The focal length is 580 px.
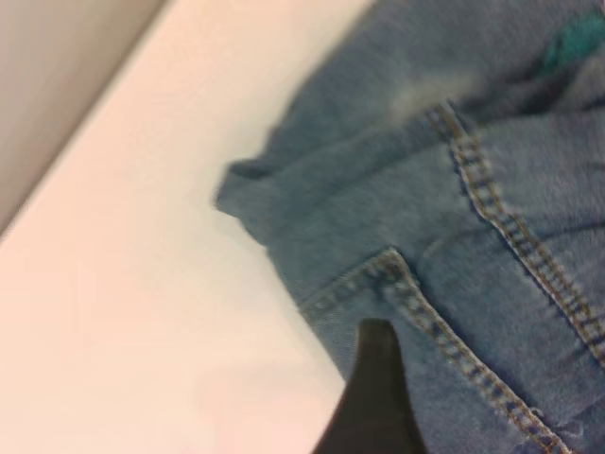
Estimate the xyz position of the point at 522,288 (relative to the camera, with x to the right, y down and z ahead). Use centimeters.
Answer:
(9.8, 2.5, 26.7)

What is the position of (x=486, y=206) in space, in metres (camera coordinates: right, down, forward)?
(0.083, -0.013, 0.271)

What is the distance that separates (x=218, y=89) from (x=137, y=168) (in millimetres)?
76

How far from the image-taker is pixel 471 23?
282mm

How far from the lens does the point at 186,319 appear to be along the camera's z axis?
373 mm

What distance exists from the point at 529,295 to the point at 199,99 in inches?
8.75

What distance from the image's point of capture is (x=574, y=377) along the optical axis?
0.865 ft

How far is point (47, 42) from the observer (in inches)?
16.01

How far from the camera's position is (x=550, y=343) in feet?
0.868

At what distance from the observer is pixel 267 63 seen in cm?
34.3

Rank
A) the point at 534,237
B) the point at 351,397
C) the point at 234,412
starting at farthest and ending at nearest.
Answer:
the point at 234,412, the point at 534,237, the point at 351,397

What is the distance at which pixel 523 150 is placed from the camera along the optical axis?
10.51 inches

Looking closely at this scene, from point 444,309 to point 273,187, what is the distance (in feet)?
0.370

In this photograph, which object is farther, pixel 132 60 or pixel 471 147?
pixel 132 60

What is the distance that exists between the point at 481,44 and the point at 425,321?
13.6 cm

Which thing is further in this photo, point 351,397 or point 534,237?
point 534,237

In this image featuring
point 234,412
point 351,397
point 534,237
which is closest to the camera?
point 351,397

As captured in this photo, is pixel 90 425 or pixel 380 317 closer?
pixel 380 317

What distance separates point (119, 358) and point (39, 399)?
8.3cm

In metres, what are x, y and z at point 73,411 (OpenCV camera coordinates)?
(-0.166, 0.126, 0.413)

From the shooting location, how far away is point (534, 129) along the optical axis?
26.7cm

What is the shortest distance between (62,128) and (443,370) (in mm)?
298

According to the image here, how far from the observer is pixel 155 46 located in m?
0.367
